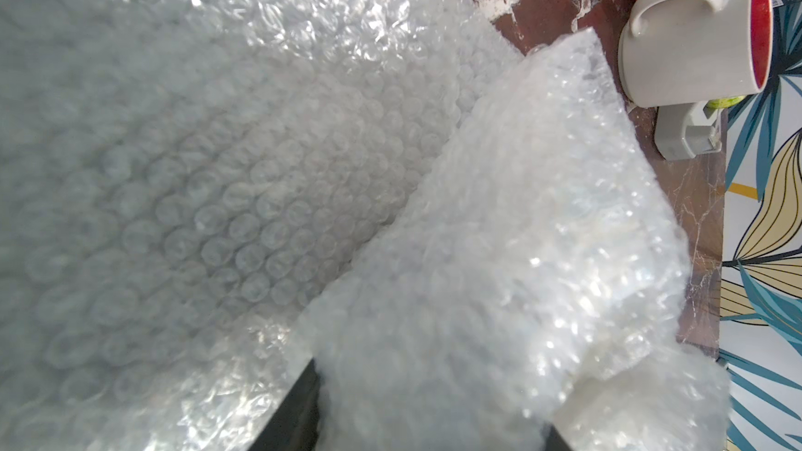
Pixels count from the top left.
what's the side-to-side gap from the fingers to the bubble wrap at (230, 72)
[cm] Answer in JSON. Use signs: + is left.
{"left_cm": 6.1}
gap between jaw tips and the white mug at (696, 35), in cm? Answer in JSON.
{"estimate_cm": 29.7}
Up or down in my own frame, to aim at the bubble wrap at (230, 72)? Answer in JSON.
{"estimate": "up"}
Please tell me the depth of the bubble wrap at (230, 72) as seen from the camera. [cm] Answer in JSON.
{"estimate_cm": 10.7}
